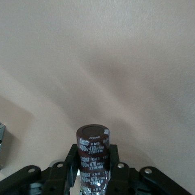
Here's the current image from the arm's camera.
Prompt: How far off is the surface at 126,53 from the surface at 169,59? Answer in a sentence.
Response: The distance from the surface at 169,59 to the surface at 126,53 is 4.4 centimetres.

Prompt: what is distance of the dark brown capacitor near 93,156 to the camera
Answer in a sentence.
Response: Along the camera's viewing axis, the dark brown capacitor near 93,156 is 13.7 centimetres out.

Prompt: Distance from camera to the surface at 140,131 minus distance to the surface at 15,186: what is it? Answer in a sentence.
Response: The depth of the surface at 140,131 exceeds that of the surface at 15,186 by 9.5 centimetres.

Prompt: Estimate the camera's range to the surface at 181,140. Answer in a sentence.
Response: Measured from the camera, the surface at 181,140 is 17.9 centimetres away.

Prompt: Who's farther from the camera here, the surface at 147,61 or the surface at 9,179? Answer in a sentence.
Response: Between the surface at 147,61 and the surface at 9,179, the object deeper in the scene is the surface at 147,61.

